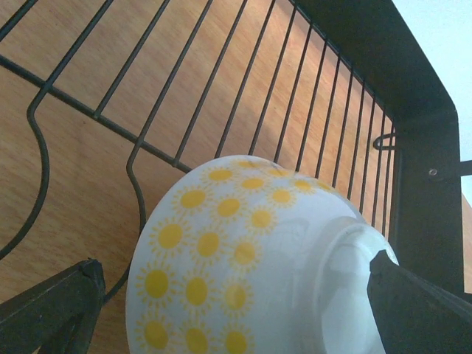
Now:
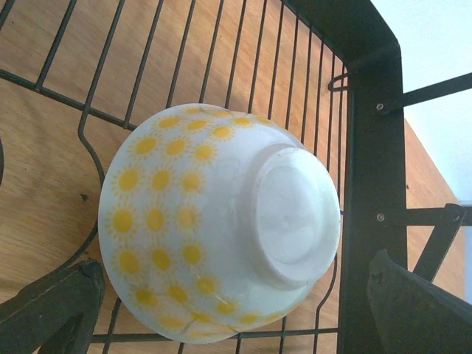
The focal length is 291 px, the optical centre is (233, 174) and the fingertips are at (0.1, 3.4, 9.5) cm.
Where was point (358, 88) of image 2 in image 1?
[406, 149]
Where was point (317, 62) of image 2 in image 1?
[367, 123]
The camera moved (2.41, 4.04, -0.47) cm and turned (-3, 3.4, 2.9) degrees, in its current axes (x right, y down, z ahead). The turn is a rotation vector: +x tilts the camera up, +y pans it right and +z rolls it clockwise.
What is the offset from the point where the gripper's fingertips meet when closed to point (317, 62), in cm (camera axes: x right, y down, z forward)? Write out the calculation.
Same point in image 1: (367, 123)
Lens distortion: small
Corrected for the turn = (367, 123) rotated by (3, -3.4, -2.9) degrees = (345, 102)
Disparity in y = 102 - 62 = 40 px
Pixels from centre = 102 - 174 = -72 px
Depth = (focal length * move down - pixels from centre * move ahead) / disparity = (291 * 4.04 - (-72) * (-0.47)) / 40 = (1175.64 - 33.84) / 40 = 1141.8 / 40 = 28.5 cm
Right of the camera = (x - centre x) * depth / focal length = (317 - 233) * 28.5 / 291 = 8.2 cm
Down from the camera = (y - centre y) * depth / focal length = (62 - 174) * 28.5 / 291 = -11.0 cm
Offset = (right, down, depth) - fingertips = (8.2, -11.0, 28.5) - (0.1, 3.4, 9.5) = (8.1, -14.4, 19.0) cm
If I closed now, would that point be between the fingertips? no
